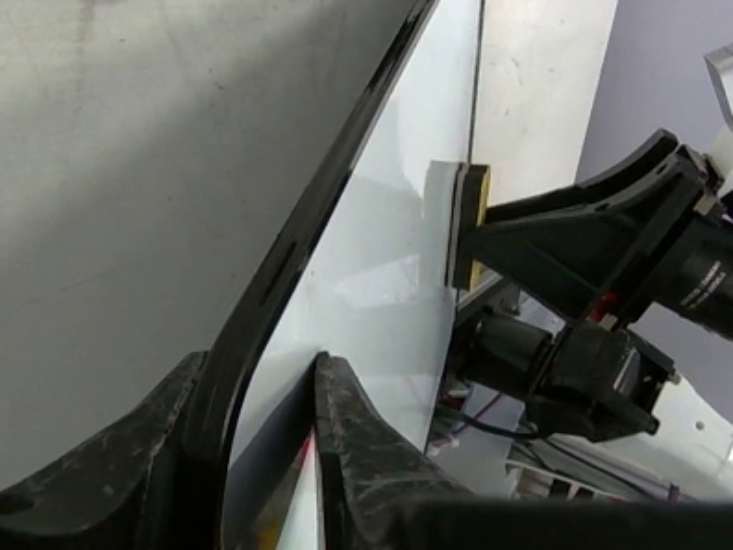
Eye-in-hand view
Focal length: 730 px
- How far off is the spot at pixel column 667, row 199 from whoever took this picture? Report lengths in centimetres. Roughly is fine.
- 37 centimetres
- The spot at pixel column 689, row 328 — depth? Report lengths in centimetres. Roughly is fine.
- 81 centimetres
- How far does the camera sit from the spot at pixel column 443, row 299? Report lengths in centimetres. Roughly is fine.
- 43 centimetres
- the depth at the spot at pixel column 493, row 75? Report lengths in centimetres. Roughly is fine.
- 51 centimetres
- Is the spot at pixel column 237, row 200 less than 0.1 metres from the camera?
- no
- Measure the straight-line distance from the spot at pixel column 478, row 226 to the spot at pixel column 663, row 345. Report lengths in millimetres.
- 502 millimetres
